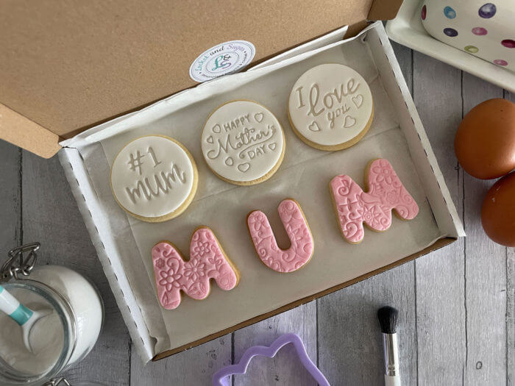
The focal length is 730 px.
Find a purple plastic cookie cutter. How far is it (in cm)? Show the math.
Location: (270, 353)
Edge pixels: (212, 375), (307, 354)
Span in the image = sqrt((307 - 212)^2 + (375 - 354)^2) = 97 px
Actual span ≈ 6.9 cm
Distance from the camera = focal length * actual span / span in the image = 730 * 6.9 / 97 = 51.9 cm
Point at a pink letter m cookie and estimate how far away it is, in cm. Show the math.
Location: (191, 269)
Edge pixels: (155, 281), (226, 257)
Span in the image = sqrt((226 - 155)^2 + (281 - 257)^2) = 75 px
Actual span ≈ 5.3 cm
Distance from the camera = focal length * actual span / span in the image = 730 * 5.3 / 75 = 51.6 cm
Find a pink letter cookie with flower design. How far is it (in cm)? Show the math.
Location: (371, 201)
Edge pixels: (337, 214), (405, 188)
Span in the image = sqrt((405 - 337)^2 + (214 - 188)^2) = 73 px
Actual span ≈ 5.1 cm
Distance from the camera = focal length * actual span / span in the image = 730 * 5.1 / 73 = 51.0 cm
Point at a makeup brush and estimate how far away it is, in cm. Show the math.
Location: (390, 344)
Edge pixels: (387, 306), (393, 385)
Span in the image = sqrt((393 - 387)^2 + (385 - 306)^2) = 79 px
Actual span ≈ 5.8 cm
Distance from the camera = focal length * actual span / span in the image = 730 * 5.8 / 79 = 53.6 cm
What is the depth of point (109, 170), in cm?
52.5
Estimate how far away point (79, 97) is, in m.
0.460
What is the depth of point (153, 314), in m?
0.521
